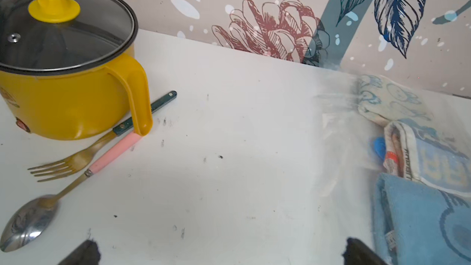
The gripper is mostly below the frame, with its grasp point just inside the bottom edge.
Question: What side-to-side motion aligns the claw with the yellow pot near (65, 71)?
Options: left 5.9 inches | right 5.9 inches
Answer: left 5.9 inches

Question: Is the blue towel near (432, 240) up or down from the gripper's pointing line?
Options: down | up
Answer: down

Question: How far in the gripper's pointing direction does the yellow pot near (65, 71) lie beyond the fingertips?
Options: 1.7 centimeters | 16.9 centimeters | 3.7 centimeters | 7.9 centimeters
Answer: 16.9 centimeters

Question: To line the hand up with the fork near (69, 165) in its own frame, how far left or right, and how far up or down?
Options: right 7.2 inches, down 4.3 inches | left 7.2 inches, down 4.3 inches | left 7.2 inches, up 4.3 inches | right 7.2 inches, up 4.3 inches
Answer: left 7.2 inches, down 4.3 inches

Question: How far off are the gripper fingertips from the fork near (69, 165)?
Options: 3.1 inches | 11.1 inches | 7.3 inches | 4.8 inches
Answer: 11.1 inches

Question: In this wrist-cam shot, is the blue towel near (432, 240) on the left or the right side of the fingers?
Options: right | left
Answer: right

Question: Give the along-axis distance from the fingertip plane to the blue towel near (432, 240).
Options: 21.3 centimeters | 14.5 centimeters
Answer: 14.5 centimeters

